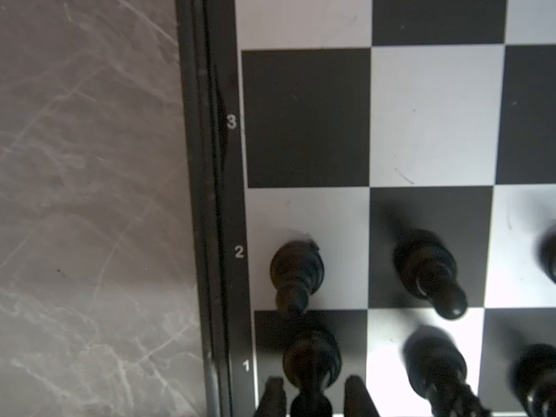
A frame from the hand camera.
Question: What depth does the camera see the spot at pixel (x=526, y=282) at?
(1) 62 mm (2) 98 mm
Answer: (2) 98 mm

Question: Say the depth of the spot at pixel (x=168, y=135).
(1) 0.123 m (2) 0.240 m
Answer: (1) 0.123 m

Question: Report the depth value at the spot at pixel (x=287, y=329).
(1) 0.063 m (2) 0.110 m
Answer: (2) 0.110 m

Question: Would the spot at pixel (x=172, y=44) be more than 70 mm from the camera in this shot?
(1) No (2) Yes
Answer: (2) Yes

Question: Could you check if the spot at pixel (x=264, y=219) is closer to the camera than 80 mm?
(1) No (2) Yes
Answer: (1) No

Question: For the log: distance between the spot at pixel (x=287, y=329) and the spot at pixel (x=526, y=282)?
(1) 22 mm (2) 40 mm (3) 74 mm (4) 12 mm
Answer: (3) 74 mm

